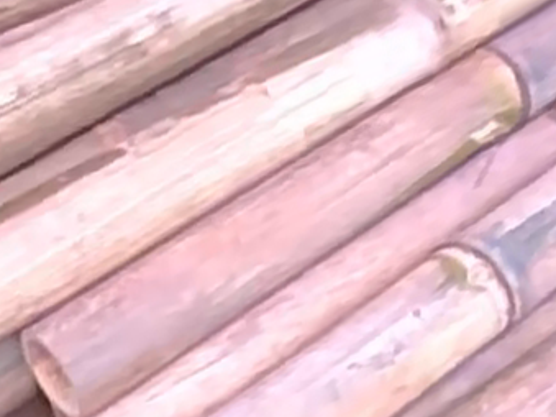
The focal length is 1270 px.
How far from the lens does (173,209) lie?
2.497 ft

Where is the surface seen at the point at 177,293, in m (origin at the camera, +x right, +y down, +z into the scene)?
(-0.058, 0.049, 0.741)

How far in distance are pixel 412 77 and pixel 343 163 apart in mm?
82

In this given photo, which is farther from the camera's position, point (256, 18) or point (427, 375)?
point (256, 18)

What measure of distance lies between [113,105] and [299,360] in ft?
0.673

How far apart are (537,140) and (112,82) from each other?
310 mm

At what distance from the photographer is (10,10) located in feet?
3.963

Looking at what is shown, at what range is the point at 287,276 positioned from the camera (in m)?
0.793

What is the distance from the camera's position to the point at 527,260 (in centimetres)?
79.9

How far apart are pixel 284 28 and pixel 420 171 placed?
14.1 cm

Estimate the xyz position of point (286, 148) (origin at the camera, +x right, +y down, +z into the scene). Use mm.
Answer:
(5, -37, 801)

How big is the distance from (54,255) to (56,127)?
0.111m

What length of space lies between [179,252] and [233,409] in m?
0.099

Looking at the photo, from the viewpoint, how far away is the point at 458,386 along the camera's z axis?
79.9cm

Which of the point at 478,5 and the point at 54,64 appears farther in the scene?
the point at 478,5

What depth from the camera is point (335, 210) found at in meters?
0.799

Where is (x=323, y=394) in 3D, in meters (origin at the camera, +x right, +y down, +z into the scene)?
(0.026, 0.107, 0.724)

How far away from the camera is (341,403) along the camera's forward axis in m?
0.730

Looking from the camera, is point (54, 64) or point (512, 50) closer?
point (54, 64)

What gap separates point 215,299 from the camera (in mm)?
757

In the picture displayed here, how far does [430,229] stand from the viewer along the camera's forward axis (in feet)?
2.781
